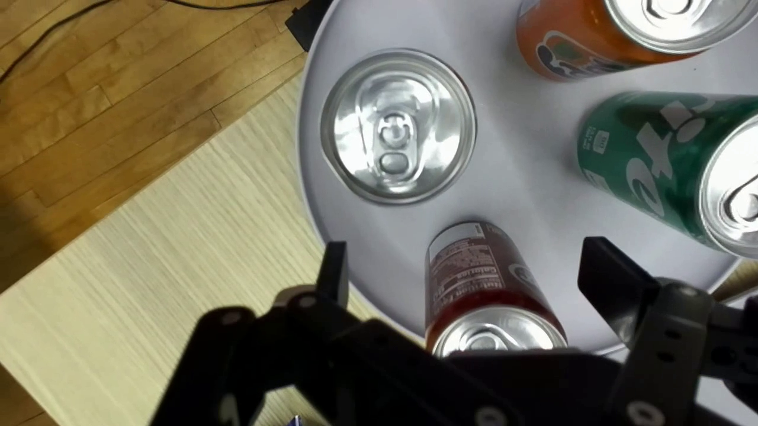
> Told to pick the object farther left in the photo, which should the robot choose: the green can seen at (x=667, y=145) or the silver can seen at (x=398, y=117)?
the silver can
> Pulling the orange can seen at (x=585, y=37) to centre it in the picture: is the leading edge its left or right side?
left
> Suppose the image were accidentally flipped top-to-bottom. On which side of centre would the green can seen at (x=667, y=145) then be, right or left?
right
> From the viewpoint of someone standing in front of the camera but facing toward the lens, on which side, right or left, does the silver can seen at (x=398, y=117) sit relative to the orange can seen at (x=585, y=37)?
right
